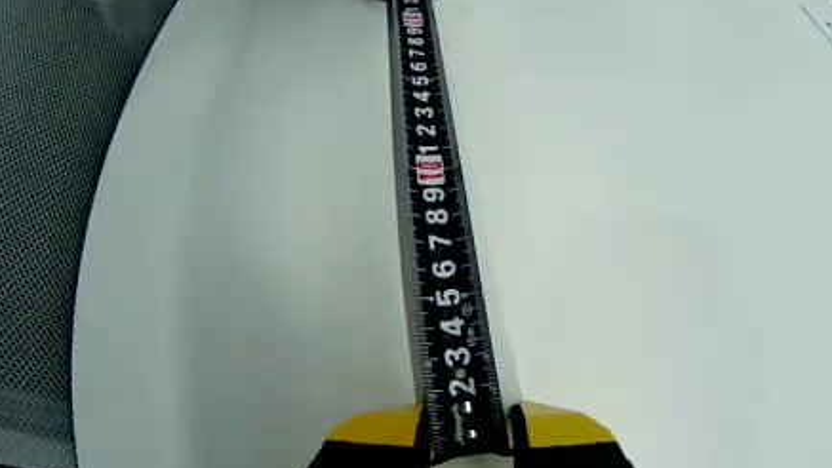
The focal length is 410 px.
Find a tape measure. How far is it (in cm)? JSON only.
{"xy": [457, 377], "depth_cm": 12.0}
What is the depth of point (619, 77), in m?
0.189
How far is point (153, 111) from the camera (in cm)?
19.0
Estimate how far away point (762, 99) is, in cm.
18.8
